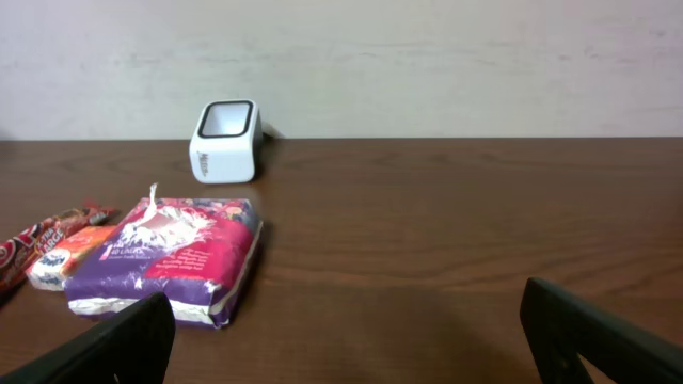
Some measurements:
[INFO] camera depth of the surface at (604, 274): 31.9 cm
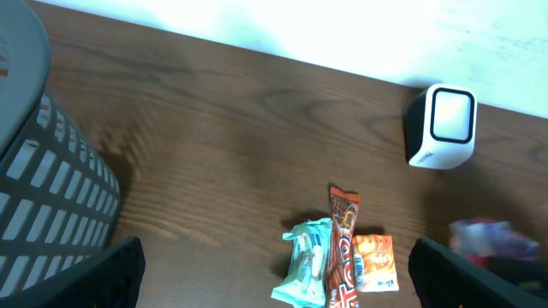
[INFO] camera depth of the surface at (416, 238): 43.4 cm
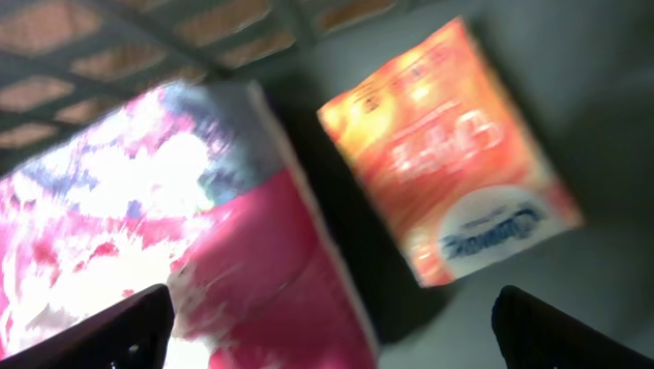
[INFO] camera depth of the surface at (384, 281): 14.6 cm
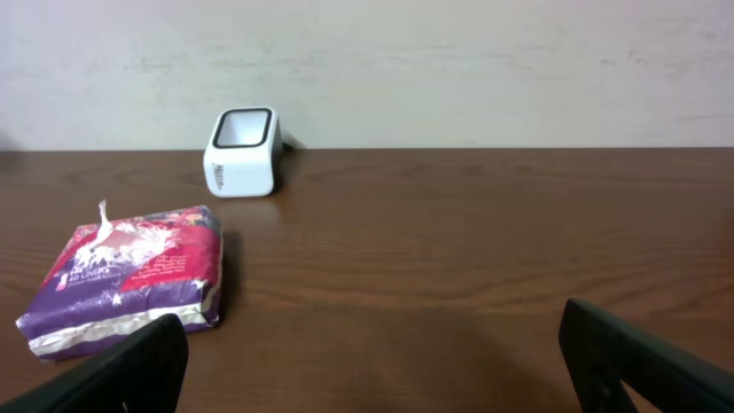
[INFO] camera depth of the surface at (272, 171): 47.7 cm
